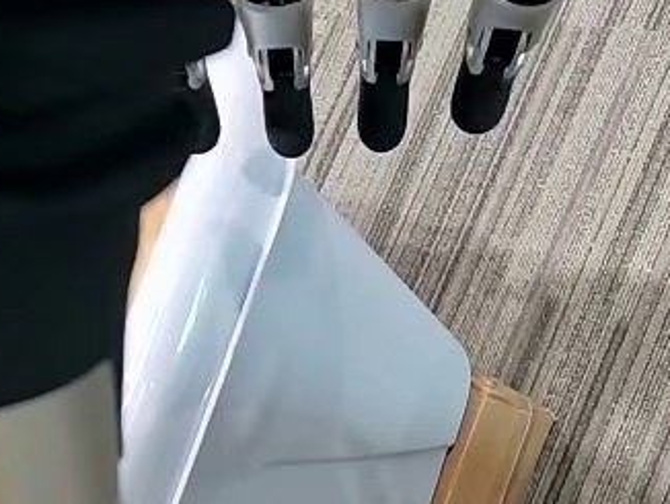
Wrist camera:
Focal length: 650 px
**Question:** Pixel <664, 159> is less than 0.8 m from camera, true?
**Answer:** yes

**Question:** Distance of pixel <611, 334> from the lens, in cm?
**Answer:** 57.7 cm

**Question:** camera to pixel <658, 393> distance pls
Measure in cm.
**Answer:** 54.6 cm

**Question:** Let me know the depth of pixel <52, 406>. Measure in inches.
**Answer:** 2.7 in

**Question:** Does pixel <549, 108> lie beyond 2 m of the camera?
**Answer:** no

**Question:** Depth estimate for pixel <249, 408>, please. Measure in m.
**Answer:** 0.204 m

